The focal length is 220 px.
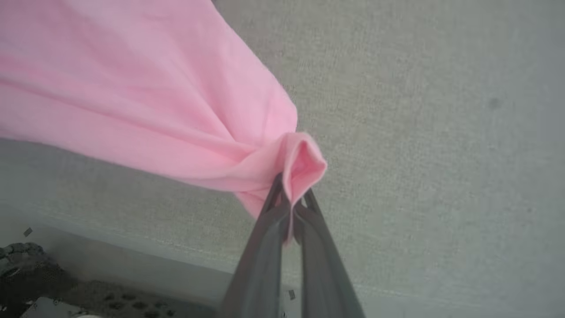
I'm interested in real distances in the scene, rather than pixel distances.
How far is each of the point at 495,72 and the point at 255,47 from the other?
20.9 centimetres

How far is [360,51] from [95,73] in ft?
0.642

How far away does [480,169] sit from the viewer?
17.3 centimetres

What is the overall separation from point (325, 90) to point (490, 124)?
144mm

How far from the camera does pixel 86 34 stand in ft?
0.476

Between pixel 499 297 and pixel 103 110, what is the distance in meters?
0.329

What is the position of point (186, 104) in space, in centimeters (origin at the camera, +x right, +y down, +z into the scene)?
(-6.6, -3.6, 14.8)

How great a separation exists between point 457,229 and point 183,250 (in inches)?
8.27

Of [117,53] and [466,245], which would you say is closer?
[117,53]

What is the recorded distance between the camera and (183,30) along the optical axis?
0.153 m

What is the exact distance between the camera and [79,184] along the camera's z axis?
0.156m

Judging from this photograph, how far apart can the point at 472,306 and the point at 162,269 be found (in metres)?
0.244

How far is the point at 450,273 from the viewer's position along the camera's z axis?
0.165 m

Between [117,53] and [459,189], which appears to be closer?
[117,53]

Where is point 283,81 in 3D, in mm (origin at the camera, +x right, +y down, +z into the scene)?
(1, -57, 165)

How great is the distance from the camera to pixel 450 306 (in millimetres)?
166

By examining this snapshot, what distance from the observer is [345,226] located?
164 mm

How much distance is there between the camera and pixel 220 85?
151 millimetres

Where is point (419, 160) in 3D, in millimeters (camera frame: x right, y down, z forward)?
(106, 2, 168)

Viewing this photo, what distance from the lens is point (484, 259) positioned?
6.56 inches
